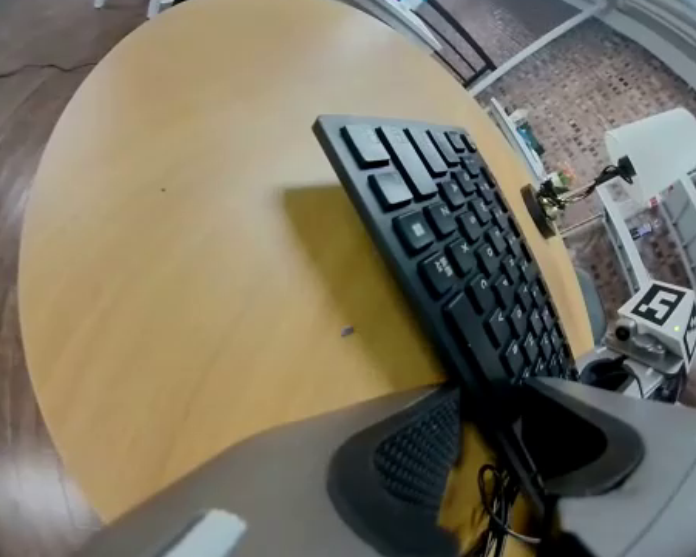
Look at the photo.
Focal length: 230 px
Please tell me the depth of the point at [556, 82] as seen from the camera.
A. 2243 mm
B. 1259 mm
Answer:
B.
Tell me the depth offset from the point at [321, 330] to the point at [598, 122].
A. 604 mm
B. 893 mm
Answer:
B.
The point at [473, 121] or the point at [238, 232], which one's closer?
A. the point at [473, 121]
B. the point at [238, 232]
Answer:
B.
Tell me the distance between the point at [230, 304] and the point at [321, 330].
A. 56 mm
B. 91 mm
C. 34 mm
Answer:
C.
